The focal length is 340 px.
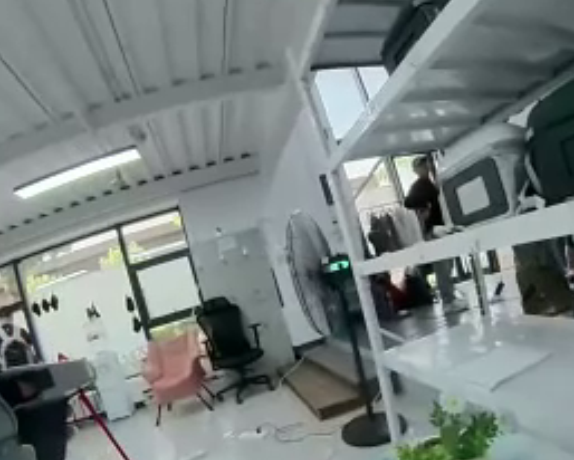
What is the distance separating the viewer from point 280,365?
12.607ft

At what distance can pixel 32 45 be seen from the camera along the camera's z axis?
5.834 ft

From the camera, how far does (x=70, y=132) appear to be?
254.3cm

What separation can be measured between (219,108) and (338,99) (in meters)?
2.44

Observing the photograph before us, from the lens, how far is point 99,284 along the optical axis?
395.6 cm

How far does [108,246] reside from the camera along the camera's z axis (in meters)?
4.11

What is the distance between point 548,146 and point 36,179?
3384 millimetres

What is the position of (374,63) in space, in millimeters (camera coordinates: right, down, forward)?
(383, -750, 1495)

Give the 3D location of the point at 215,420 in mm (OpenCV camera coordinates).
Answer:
(-661, 1731, 2701)

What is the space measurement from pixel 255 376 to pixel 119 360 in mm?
1842

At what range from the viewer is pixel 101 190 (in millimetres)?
4120

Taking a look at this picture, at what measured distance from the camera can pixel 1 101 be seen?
203.3 centimetres

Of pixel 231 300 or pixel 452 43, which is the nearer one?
pixel 452 43

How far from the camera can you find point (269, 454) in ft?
6.12

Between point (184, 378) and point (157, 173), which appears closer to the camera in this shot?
point (184, 378)

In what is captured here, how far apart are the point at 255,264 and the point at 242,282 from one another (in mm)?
274

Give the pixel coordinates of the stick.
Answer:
(128, 454)
